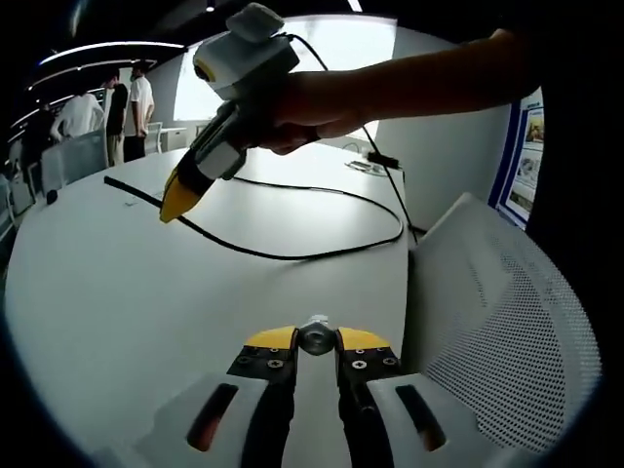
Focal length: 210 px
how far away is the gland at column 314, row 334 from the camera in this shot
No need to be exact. ~110 millimeters.
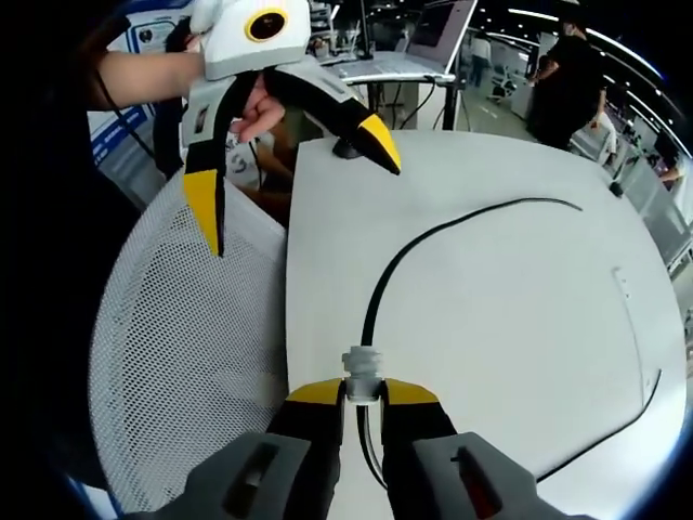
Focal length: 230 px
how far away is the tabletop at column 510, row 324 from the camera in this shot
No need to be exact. ~215 millimeters.
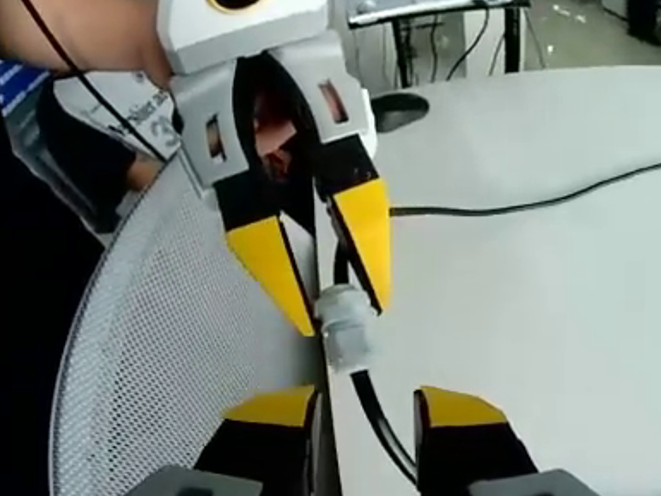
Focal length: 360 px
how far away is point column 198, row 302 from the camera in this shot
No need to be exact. ~263 millimeters.
